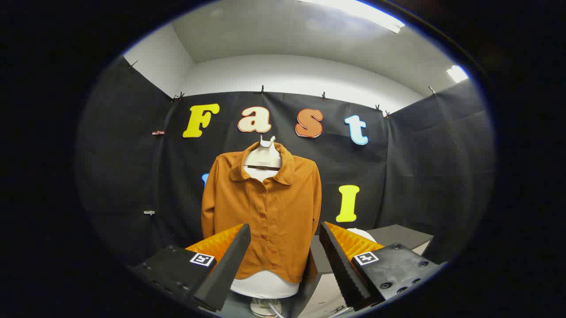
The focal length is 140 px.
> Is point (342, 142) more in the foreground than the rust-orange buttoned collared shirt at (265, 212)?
No.
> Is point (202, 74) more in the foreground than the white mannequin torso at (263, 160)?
No.
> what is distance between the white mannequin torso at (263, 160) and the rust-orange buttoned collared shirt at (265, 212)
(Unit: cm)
Looks like 20.6 centimeters.
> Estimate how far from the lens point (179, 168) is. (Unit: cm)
80.2 centimeters, roughly.
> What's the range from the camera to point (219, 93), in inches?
37.6 inches or so.
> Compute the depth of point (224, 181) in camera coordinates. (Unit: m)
About 0.468 meters from the camera.
